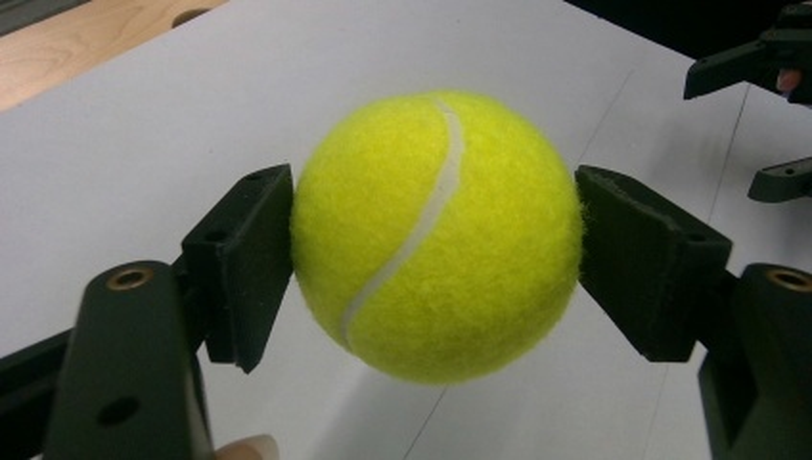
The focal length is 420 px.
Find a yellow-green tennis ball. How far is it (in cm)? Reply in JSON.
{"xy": [435, 225], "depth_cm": 6.8}
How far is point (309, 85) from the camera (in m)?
0.29
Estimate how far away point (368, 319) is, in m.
0.07
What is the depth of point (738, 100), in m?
0.36
